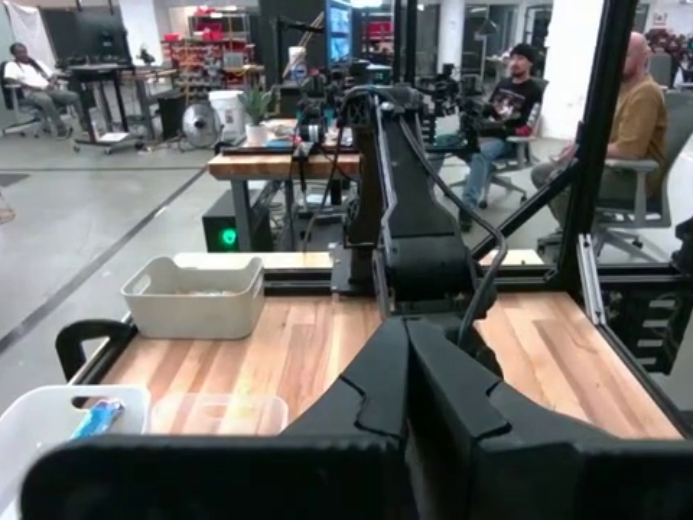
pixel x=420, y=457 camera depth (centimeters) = 8
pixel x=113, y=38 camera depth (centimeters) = 495
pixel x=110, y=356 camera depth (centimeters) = 68
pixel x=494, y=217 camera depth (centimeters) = 328
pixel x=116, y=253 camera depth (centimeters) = 308
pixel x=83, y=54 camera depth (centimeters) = 499
